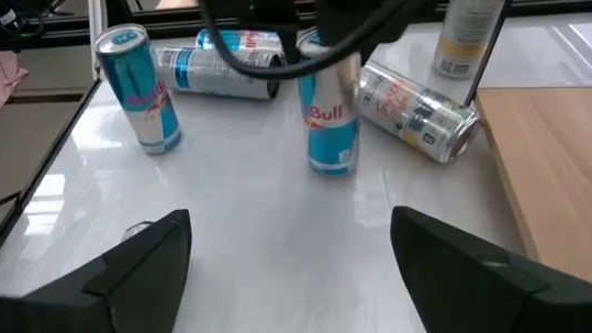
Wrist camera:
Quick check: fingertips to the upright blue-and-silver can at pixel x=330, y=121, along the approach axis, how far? approximately 8.0 in
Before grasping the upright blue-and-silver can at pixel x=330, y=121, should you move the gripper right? yes
